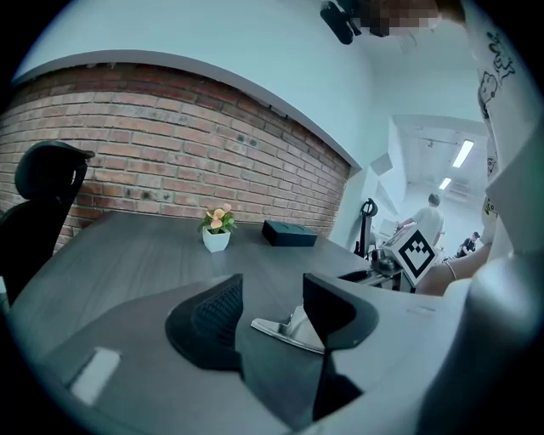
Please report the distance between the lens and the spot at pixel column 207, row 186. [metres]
0.57
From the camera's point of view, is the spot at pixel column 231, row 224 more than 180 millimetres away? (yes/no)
yes
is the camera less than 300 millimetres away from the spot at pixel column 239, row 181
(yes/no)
no
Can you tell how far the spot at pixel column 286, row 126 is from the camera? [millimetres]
684
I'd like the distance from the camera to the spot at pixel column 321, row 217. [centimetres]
114
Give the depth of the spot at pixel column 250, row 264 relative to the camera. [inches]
15
